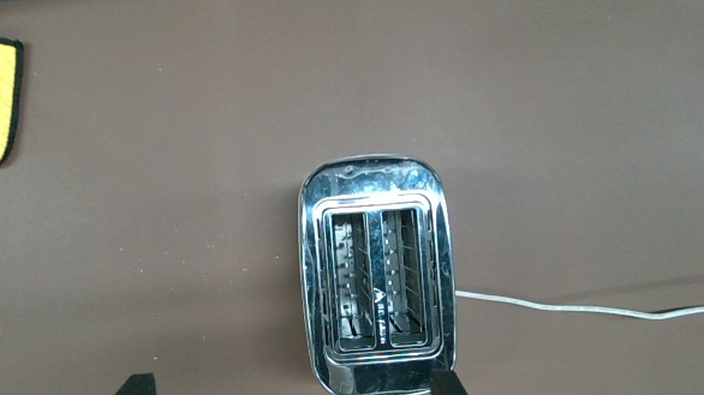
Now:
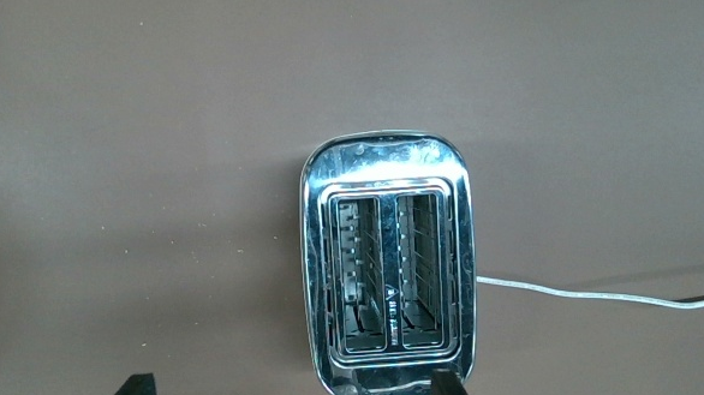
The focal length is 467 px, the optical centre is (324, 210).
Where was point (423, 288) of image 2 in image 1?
[412, 299]
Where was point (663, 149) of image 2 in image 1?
[626, 173]
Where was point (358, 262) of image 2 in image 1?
[352, 275]
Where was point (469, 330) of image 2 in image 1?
[449, 329]
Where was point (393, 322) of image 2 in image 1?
[381, 322]
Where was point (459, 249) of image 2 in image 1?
[438, 256]
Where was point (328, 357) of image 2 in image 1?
[324, 355]
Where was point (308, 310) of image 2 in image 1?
[306, 313]
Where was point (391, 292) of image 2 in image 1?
[379, 295]
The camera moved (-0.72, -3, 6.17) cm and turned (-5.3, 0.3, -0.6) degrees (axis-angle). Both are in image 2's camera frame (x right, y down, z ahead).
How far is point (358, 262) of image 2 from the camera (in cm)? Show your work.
Same point in image 1: (352, 275)
Lens distortion: small
Without the rotation = (352, 275) rotated by (5.3, -0.3, 0.6) degrees = (349, 232)
Parallax in y = 232 - 262 = -30 px
Pixels from centre = 232 - 210 = 22 px
Depth = (focal length * move down - pixels from centre * move ahead) / parallax = (467 * (-3) - 22 * 6.17) / (-30) = (-1401 - 135.74) / (-30) = -1536.74 / (-30) = 51.2 cm
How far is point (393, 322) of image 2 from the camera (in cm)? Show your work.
Same point in image 1: (381, 322)
Lens distortion: small
Without the rotation = (381, 322) rotated by (5.3, -0.3, 0.6) degrees = (377, 278)
Parallax in y = 278 - 322 = -44 px
Pixels from centre = 278 - 210 = 68 px
Depth = (focal length * move down - pixels from centre * move ahead) / parallax = (467 * (-3) - 68 * 6.17) / (-44) = (-1401 - 419.56) / (-44) = -1820.56 / (-44) = 41.4 cm
